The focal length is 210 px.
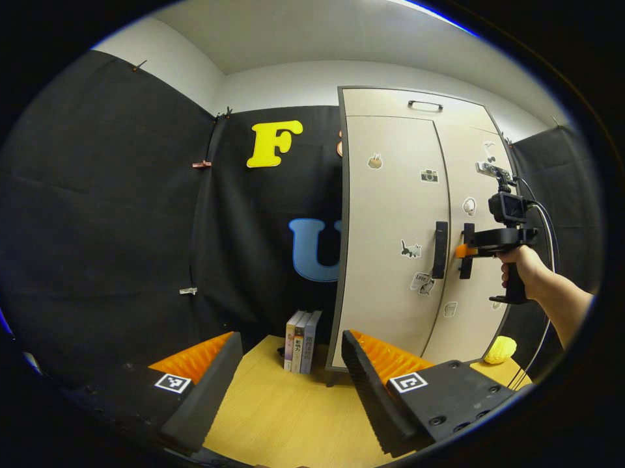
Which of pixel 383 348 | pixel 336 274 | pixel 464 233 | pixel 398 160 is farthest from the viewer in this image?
pixel 336 274

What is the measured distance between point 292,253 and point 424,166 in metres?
0.70

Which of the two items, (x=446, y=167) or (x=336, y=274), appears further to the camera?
(x=336, y=274)

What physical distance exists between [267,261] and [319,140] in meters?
0.73

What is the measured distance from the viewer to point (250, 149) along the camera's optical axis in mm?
979

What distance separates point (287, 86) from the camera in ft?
3.61

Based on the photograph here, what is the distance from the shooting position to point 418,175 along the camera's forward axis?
46.3 centimetres

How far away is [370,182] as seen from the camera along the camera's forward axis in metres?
0.49

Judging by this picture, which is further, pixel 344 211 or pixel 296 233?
pixel 296 233

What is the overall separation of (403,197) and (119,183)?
899 mm

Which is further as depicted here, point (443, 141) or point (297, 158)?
point (297, 158)

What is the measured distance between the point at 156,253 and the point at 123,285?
0.21 meters

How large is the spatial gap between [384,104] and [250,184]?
0.73 metres

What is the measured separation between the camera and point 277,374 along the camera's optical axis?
58.9 cm

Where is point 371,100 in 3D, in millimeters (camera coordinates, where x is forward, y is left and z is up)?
(502, -196, 467)

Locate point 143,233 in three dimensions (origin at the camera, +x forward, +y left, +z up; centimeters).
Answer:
(59.9, 63.4, 0.7)

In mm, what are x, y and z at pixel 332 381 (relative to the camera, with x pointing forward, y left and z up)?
(540, -85, -566)

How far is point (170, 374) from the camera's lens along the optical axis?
0.201 ft

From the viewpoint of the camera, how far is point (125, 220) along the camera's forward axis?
20.34 inches

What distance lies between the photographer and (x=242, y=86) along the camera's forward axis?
1187 millimetres

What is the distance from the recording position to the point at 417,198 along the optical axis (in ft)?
1.51

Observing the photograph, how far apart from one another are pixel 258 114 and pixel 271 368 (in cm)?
143.5

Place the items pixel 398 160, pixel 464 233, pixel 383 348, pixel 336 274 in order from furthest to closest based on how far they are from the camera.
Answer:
pixel 336 274, pixel 398 160, pixel 464 233, pixel 383 348
